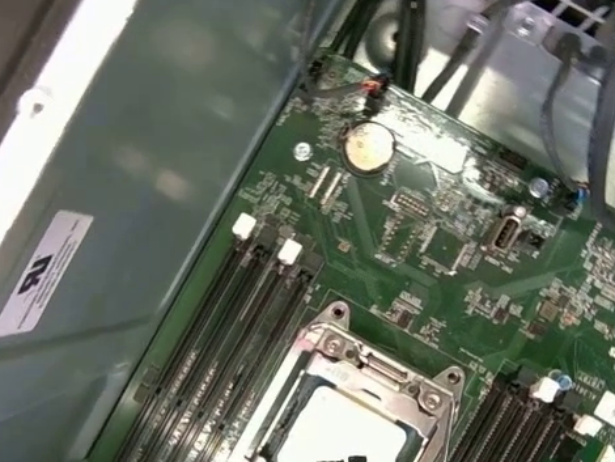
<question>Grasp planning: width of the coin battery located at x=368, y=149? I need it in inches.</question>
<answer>Probably around 0.8 in.</answer>
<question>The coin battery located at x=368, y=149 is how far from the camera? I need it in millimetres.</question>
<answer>Around 214 mm.</answer>
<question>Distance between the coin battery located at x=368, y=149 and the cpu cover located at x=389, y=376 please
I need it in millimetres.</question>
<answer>I'd say 94 mm.</answer>
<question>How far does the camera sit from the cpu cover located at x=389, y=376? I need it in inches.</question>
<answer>About 8.4 in from the camera.</answer>
